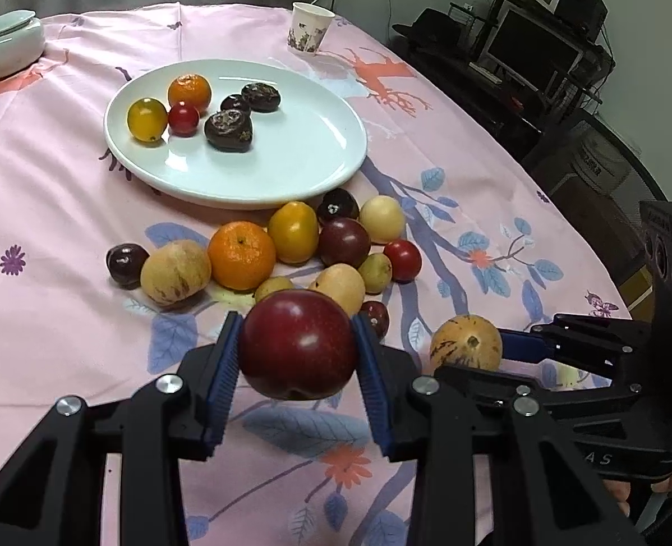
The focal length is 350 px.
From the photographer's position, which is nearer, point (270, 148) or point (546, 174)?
point (270, 148)

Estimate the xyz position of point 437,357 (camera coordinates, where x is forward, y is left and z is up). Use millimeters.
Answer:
(180, -56, -47)

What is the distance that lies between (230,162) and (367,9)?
1280 mm

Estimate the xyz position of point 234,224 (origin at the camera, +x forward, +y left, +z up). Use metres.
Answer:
(0.213, 0.065, 0.030)

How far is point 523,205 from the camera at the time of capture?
0.400 m

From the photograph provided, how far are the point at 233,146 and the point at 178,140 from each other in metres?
0.055

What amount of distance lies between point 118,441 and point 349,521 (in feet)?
0.448

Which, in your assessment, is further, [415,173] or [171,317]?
[415,173]

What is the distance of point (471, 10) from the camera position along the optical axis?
1112mm

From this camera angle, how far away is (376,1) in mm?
1078

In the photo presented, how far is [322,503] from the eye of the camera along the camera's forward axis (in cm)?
15.5

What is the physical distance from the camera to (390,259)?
0.257m

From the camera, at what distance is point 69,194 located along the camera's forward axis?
0.705ft

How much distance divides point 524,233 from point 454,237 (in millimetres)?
112

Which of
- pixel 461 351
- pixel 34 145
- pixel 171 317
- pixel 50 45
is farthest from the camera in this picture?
pixel 50 45

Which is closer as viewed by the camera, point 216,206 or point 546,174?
point 216,206

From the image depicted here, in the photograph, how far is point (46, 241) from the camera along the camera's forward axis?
0.614 feet

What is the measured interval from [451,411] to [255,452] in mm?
133

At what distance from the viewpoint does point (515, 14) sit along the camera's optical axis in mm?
1078

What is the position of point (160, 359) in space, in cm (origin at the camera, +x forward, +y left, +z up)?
(17.8, 10.0, -5.3)

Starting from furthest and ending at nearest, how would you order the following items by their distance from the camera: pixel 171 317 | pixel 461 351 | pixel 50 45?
pixel 50 45 → pixel 171 317 → pixel 461 351

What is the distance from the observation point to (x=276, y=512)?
14.7 centimetres

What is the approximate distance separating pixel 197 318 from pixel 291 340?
12.2 centimetres
